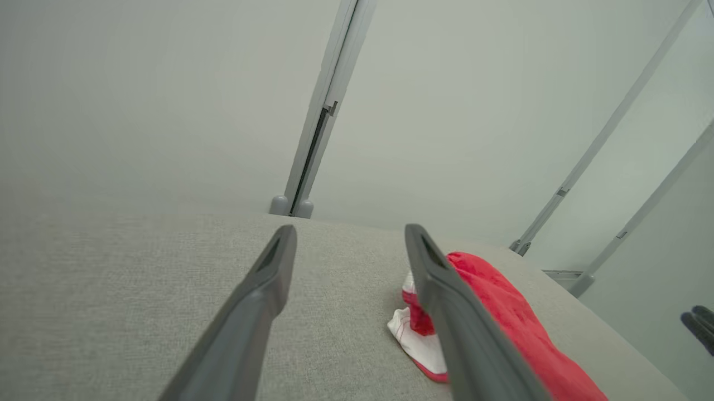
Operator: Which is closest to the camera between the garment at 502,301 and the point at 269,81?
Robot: The garment at 502,301 is closer.
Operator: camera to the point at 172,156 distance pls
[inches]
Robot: I'd estimate 22.1 in.
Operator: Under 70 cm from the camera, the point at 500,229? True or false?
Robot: false
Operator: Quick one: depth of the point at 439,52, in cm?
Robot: Roughly 63.2 cm.
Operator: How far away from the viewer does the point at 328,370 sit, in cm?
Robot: That's 20.3 cm.
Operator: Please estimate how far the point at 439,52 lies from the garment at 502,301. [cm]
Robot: I get 58.3 cm.
